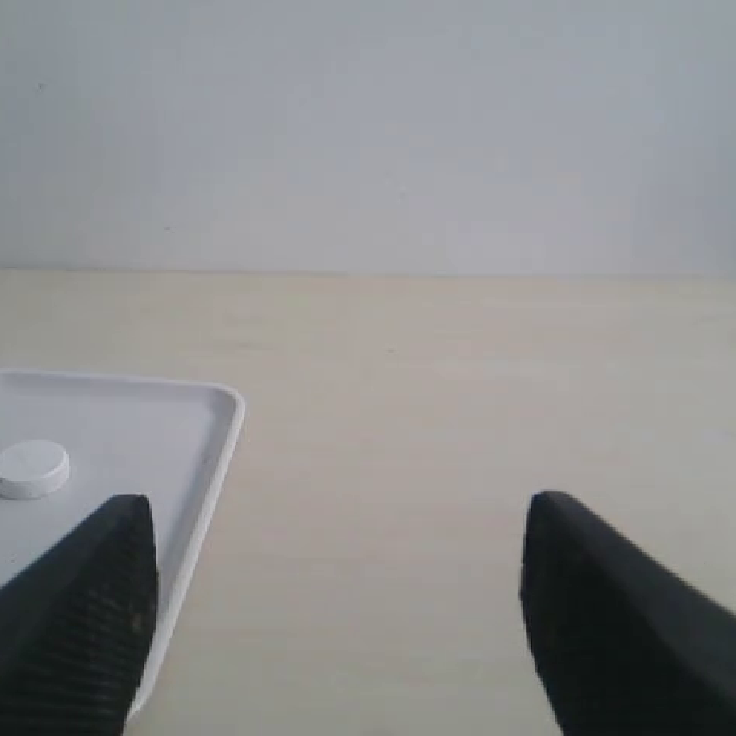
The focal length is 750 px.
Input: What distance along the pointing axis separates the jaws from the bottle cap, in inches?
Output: Close to 10.6 in.
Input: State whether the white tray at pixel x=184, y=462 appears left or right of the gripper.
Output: From what I can see, left.
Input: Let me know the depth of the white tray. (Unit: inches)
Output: Depth: 17.7 in.
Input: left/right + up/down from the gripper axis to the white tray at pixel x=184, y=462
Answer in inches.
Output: It's 3.4 in to the left and 6.0 in down.
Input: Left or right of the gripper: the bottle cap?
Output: Pretty sure it's left.
